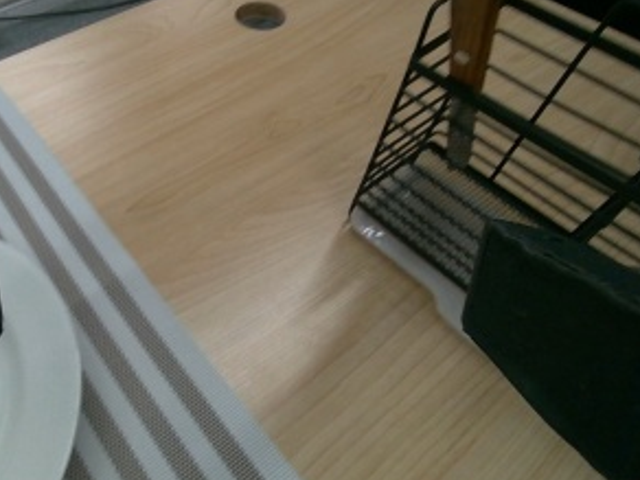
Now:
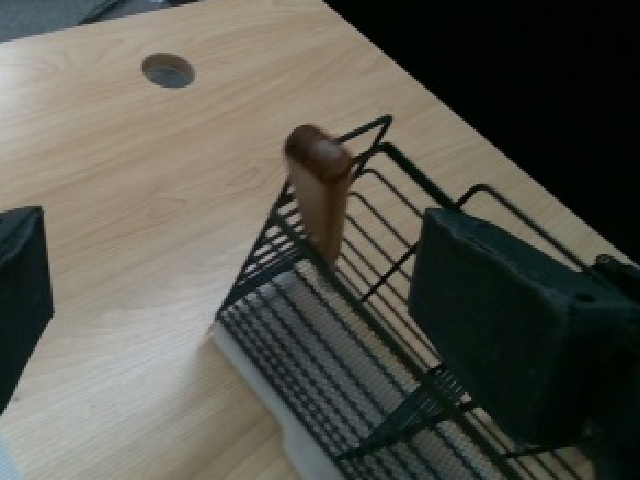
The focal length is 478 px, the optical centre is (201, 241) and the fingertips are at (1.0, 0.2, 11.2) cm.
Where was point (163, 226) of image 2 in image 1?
[284, 144]
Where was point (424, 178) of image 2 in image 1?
[561, 21]
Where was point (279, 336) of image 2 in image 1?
[419, 212]
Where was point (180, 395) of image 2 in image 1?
[330, 278]
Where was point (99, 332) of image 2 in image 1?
[245, 234]
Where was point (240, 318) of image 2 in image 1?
[376, 204]
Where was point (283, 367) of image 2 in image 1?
[429, 238]
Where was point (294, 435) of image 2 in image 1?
[449, 298]
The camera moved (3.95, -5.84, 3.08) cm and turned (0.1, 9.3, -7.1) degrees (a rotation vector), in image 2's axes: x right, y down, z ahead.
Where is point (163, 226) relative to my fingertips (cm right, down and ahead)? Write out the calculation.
In image 1: (284, 144)
Lens distortion: small
With the camera's turn undone = (284, 144) rotated by (-0.1, -9.3, 7.1) degrees = (217, 153)
Shift in y = 153 - 226 = -73 px
Pixels from centre = 153 - 241 = -88 px
Depth = (focal length * move down - pixels from centre * move ahead) / shift = (478 * (-5.84) - (-88) * 3.08) / (-73) = (-2791.52 - (-271.04)) / (-73) = -2520.48 / (-73) = 34.5 cm
Right of the camera = (x - centre x) * depth / focal length = (163 - 201) * 34.5 / 478 = -2.7 cm
Down from the camera = (y - centre y) * depth / focal length = (226 - 241) * 34.5 / 478 = -1.1 cm
From the fingertips = (right, down, depth) - fingertips = (-2.7, -1.1, 34.5) - (1.0, 0.2, 11.2) = (-3.7, -1.3, 23.3) cm
Is that point where the fingertips would close? no
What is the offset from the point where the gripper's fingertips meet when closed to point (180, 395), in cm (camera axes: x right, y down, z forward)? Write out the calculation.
In image 1: (330, 278)
Lens distortion: small
With the camera's turn undone = (330, 278) rotated by (-0.1, -9.3, 7.1) degrees = (244, 288)
Shift in y = 288 - 395 = -107 px
Pixels from centre = 288 - 241 = 47 px
Depth = (focal length * move down - pixels from centre * move ahead) / shift = (478 * (-5.84) - 47 * 3.08) / (-107) = (-2791.52 - 144.76) / (-107) = -2936.28 / (-107) = 27.4 cm
Right of the camera = (x - centre x) * depth / focal length = (180 - 201) * 27.4 / 478 = -1.2 cm
Down from the camera = (y - centre y) * depth / focal length = (395 - 241) * 27.4 / 478 = 8.8 cm
From the fingertips = (right, down, depth) - fingertips = (-1.2, 8.8, 27.4) - (1.0, 0.2, 11.2) = (-2.2, 8.6, 16.2) cm
Is that point where the fingertips would close? no
